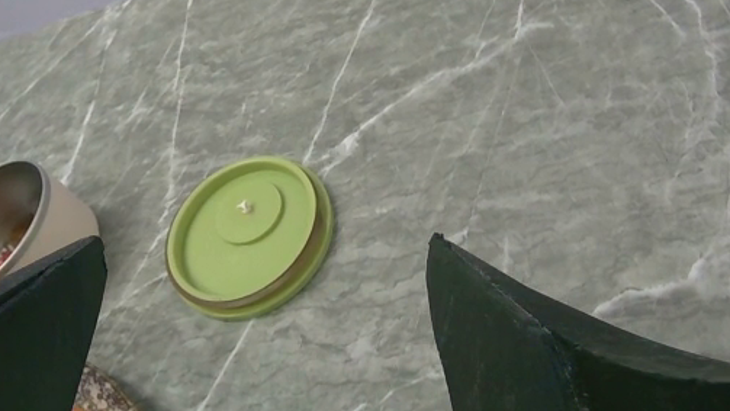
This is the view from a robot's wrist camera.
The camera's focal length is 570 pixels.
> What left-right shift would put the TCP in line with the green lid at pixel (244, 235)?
Left 20 mm
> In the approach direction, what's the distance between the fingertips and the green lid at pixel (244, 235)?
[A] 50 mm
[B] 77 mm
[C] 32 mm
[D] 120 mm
[D] 120 mm
